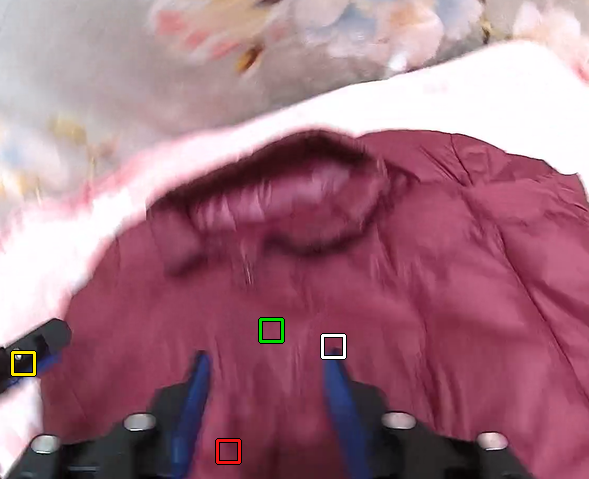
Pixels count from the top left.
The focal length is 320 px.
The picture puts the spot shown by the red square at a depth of fourteen centimetres.
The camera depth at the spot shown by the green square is nineteen centimetres.
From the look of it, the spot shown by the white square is sixteen centimetres from the camera.
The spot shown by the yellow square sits fourteen centimetres from the camera.
